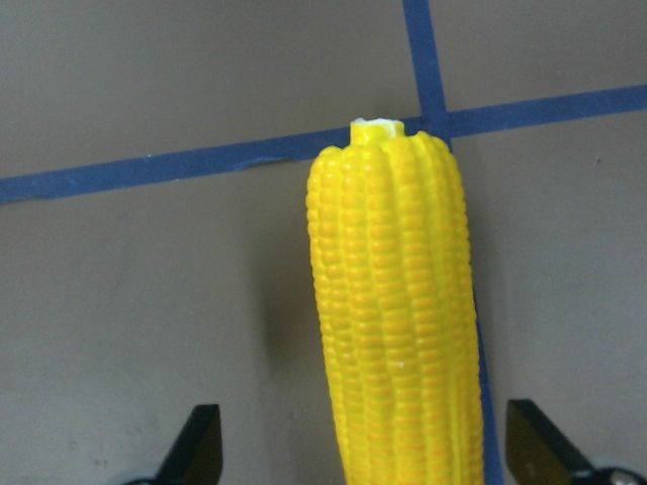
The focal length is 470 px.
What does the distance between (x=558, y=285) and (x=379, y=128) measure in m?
0.10

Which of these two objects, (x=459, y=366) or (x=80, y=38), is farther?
(x=80, y=38)

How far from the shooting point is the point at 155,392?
17.1 cm

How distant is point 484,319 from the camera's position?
18.1 centimetres

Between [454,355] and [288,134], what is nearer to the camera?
[454,355]

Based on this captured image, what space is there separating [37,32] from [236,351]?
0.13 m

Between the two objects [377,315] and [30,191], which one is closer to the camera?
[377,315]

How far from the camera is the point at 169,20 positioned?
167 mm

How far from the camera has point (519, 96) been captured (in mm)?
179

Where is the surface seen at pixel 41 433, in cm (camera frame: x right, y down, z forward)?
(-10.2, 6.8, 16.8)

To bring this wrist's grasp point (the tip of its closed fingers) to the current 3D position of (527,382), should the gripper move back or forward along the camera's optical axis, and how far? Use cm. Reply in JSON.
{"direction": "forward", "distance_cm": 2.3}

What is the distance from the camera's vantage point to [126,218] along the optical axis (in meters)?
0.17

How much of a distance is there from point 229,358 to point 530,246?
0.400 feet

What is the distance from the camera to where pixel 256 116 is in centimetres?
17.1

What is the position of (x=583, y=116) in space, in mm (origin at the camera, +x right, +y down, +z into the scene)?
(100, -50, 181)

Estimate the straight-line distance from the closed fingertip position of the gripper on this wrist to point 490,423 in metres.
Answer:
0.06

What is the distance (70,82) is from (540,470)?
0.19 metres

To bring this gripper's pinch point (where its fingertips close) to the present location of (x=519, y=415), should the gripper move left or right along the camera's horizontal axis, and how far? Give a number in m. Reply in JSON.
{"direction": "right", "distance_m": 0.044}

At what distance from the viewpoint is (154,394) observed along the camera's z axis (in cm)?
17.1

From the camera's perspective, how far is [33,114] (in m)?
0.16

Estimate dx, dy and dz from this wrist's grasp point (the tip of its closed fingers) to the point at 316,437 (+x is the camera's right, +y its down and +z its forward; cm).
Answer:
(-1.5, 1.5, 1.7)

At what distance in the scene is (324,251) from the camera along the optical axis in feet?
0.46

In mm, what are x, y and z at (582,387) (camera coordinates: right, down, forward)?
(102, 57, 186)

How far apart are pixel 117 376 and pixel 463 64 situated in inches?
6.78

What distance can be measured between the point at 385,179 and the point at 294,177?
0.05 m
